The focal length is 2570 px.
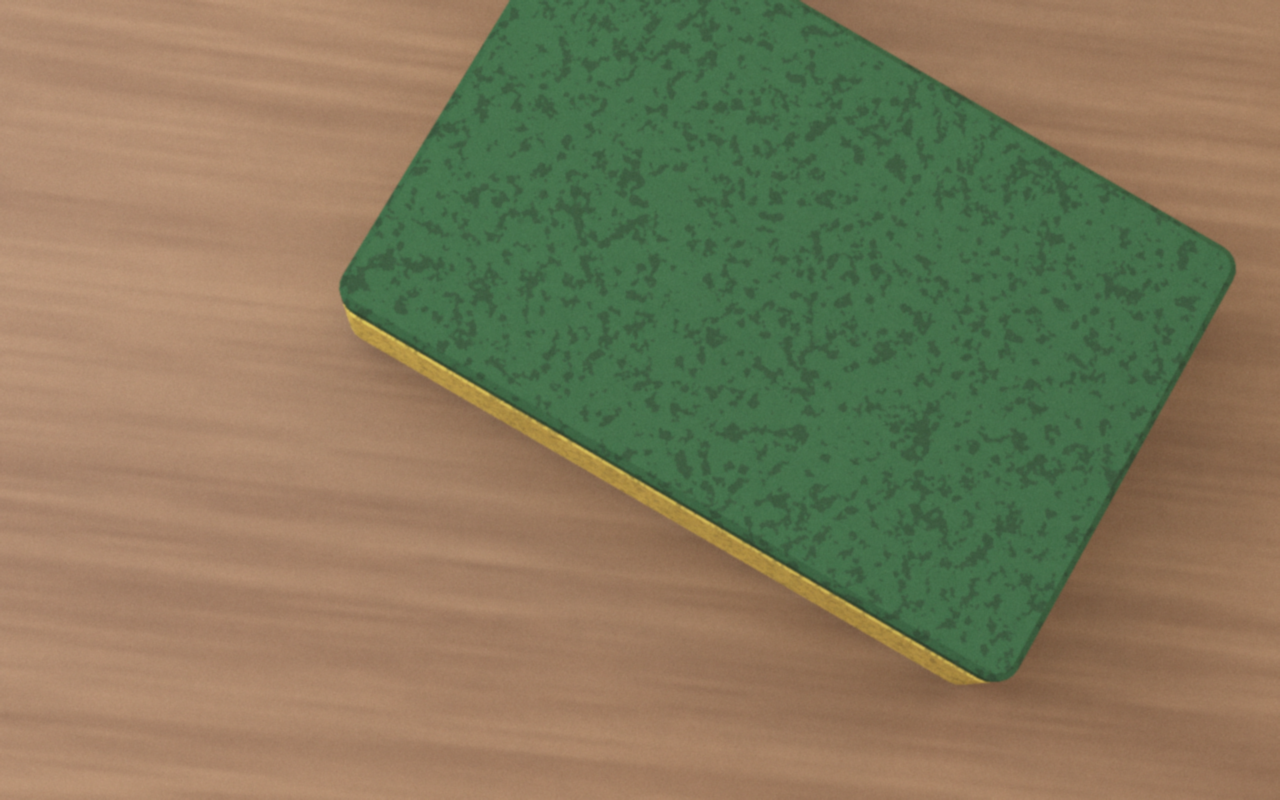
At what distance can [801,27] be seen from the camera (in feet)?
1.098

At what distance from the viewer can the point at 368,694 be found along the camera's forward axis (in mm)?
349

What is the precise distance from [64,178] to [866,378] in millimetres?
115

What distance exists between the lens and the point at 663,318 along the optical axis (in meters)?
0.329

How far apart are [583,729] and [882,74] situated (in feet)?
0.318

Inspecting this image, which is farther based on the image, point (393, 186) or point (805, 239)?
point (393, 186)

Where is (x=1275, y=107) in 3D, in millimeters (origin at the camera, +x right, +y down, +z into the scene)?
(91, -42, 367)

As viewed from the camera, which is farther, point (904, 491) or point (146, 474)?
point (146, 474)

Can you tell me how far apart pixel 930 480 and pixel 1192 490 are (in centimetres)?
5.1

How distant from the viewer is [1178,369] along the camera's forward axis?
0.332 metres

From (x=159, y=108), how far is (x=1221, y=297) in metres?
0.147

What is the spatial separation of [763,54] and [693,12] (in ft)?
0.035

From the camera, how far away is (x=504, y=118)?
331 mm

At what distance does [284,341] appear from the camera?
1.162 feet

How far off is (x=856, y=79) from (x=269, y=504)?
0.098 m

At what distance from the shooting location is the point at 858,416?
32.9 centimetres

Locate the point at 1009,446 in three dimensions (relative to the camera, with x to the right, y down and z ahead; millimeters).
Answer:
(47, 6, 330)

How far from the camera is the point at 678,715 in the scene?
35.1 cm

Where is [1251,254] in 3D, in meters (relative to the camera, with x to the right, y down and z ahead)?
(0.087, -0.021, 0.364)

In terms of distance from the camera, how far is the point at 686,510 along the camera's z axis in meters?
0.334
